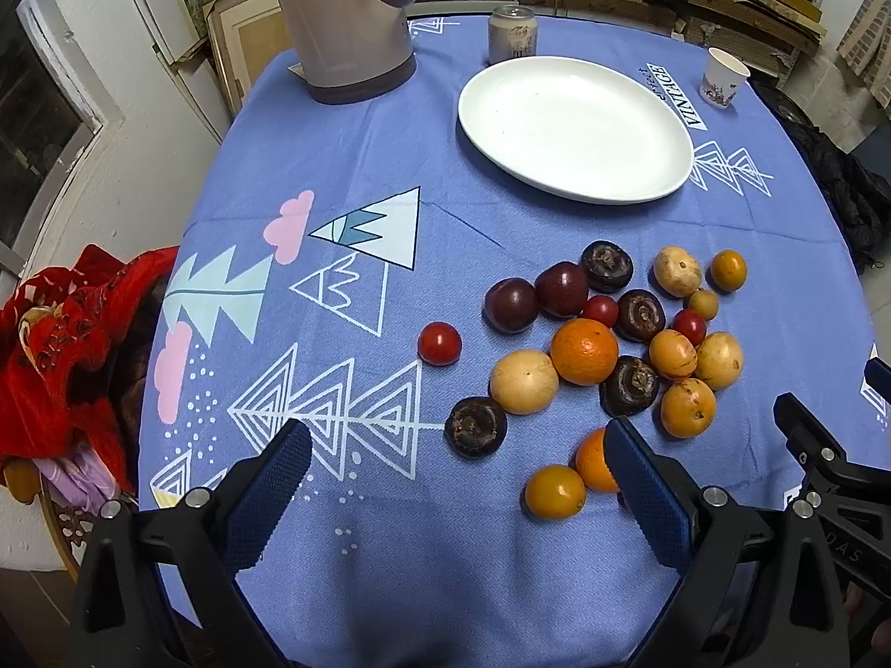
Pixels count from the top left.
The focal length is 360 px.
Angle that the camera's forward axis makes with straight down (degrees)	20
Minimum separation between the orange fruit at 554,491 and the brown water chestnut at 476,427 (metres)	0.030
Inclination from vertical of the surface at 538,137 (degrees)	89
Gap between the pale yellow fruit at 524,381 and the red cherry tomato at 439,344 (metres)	0.027
